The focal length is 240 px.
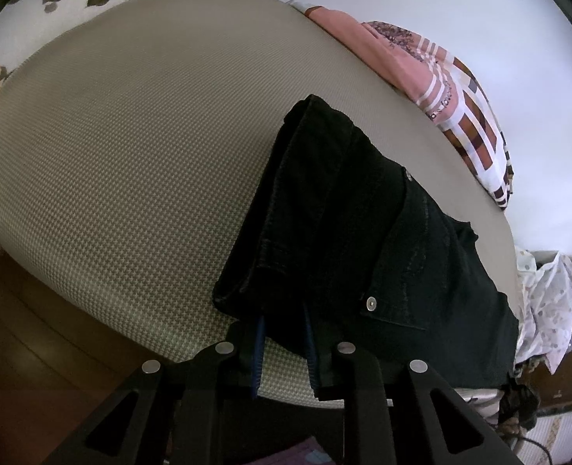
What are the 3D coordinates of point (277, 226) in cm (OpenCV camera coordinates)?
(-0.4, -0.3, 11.1)

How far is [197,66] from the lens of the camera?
0.552 ft

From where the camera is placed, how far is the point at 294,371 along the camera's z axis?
126 millimetres

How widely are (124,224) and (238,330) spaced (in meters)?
0.084

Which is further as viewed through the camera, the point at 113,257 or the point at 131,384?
the point at 113,257

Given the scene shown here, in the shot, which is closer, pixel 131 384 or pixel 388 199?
pixel 131 384

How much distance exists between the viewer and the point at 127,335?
99 millimetres

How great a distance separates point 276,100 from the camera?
19.4cm

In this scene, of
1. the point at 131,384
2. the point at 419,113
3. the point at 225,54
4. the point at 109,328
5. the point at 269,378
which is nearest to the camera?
the point at 131,384

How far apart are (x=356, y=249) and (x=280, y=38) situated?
29.7cm

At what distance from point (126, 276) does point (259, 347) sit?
0.255 ft

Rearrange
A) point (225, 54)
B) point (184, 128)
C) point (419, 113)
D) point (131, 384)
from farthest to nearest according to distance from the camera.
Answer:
point (419, 113)
point (225, 54)
point (184, 128)
point (131, 384)

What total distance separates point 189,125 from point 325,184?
0.339 feet

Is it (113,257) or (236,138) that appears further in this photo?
(236,138)

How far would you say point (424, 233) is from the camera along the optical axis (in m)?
0.179

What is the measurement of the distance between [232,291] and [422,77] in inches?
18.00

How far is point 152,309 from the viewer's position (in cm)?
10.4

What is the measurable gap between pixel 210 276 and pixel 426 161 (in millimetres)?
337

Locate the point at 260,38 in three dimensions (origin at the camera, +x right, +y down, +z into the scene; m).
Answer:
(-0.030, -0.242, 0.226)

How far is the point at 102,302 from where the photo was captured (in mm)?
93

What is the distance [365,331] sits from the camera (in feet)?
0.468

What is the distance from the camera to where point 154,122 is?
135mm

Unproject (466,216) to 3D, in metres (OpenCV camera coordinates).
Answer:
(0.312, -0.030, 0.329)
